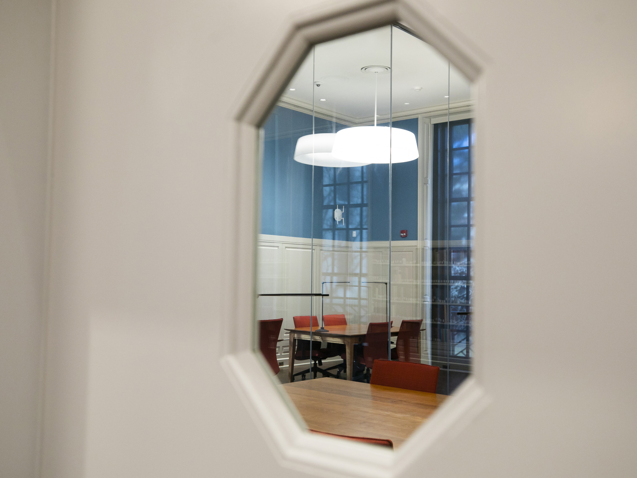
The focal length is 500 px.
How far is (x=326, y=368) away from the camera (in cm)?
503

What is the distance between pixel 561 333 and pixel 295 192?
4661mm

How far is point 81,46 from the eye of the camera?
1488 millimetres

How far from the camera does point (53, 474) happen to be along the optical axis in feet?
4.89

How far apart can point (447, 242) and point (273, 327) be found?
6.44 feet

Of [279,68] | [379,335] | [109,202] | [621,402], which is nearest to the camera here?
[621,402]

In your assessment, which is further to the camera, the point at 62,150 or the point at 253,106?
the point at 62,150

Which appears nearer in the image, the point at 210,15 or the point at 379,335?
the point at 210,15

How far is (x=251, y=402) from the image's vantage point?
42.1 inches

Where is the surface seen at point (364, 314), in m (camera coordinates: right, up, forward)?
(0.46, -0.76, 5.05)

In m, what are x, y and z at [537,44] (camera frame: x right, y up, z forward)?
(0.34, 0.30, 0.78)

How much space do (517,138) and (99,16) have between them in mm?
1240

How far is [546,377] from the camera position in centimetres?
76

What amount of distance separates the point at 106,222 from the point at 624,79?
4.01 feet

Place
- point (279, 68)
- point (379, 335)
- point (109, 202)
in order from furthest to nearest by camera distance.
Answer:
point (379, 335)
point (109, 202)
point (279, 68)

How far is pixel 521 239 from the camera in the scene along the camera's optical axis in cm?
78

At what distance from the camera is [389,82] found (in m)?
5.11

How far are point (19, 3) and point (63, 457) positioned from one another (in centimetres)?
133

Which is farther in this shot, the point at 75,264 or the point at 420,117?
the point at 420,117

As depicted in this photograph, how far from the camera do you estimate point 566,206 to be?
75 centimetres

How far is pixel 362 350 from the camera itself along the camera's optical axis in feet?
15.5

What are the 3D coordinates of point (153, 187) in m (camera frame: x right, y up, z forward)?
(-0.42, 0.13, 1.27)

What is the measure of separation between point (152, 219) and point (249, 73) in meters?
0.44
